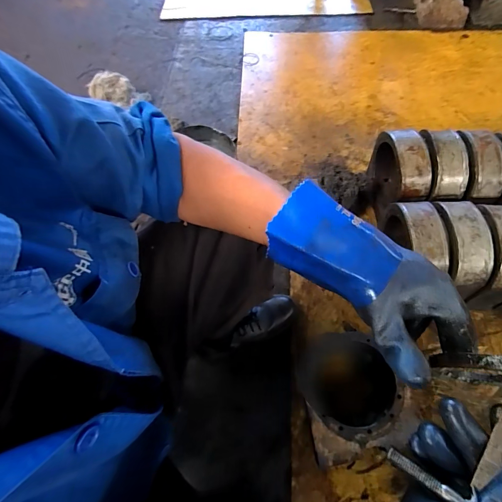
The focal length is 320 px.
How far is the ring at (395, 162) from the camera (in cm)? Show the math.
Edge pixels: (399, 129), (399, 200)
Actual size ≈ 20.0 cm
Size in the image = 200 - 129 = 71 px
Depth = focal length × actual size / size in the image = 320 × 20.0 / 71 = 90.1 cm
